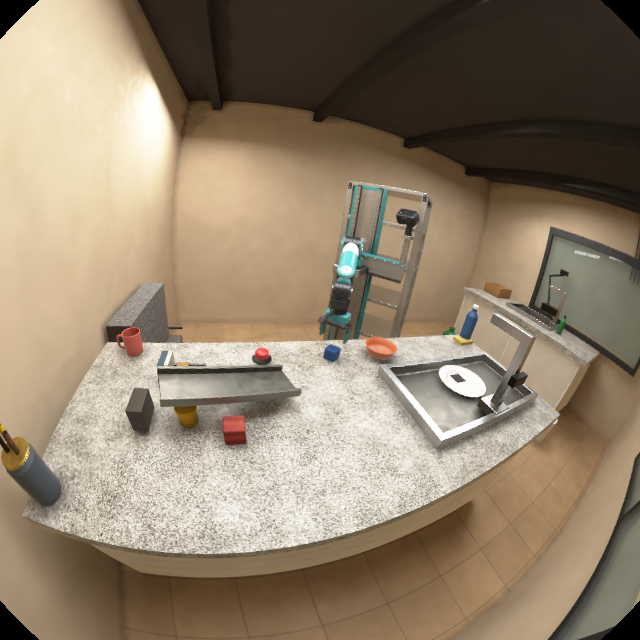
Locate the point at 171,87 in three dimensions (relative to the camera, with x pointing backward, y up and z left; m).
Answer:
(-1.215, 1.894, 1.210)

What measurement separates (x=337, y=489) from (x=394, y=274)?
1265 mm

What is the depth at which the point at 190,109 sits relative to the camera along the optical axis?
1.799 metres

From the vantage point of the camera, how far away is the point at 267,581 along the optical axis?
0.733m

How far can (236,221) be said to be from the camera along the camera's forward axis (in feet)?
8.323

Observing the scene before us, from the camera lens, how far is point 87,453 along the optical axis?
0.422m

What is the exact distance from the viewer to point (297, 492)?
1.682 ft

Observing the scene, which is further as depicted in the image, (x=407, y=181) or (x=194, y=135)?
(x=407, y=181)

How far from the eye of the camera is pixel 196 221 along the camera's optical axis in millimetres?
2397

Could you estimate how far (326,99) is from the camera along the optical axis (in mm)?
1820

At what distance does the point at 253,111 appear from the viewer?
202.2cm

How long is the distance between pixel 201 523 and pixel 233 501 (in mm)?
95

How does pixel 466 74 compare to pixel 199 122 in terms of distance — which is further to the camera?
pixel 199 122

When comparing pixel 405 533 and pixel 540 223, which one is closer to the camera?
pixel 405 533

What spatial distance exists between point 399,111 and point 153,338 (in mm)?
2834

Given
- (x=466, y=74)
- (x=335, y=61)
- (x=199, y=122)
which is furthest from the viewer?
(x=199, y=122)

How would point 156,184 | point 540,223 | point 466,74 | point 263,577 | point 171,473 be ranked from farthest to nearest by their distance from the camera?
point 540,223 → point 156,184 → point 466,74 → point 263,577 → point 171,473

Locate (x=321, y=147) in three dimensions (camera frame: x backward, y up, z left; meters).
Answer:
(-2.414, 1.922, -0.017)

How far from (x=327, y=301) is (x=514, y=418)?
2683mm

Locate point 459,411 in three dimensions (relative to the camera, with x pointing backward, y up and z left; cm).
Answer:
(-83.2, -34.7, -52.9)

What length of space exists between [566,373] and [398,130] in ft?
10.484

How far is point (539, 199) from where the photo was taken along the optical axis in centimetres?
241.9

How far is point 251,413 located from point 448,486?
0.619m
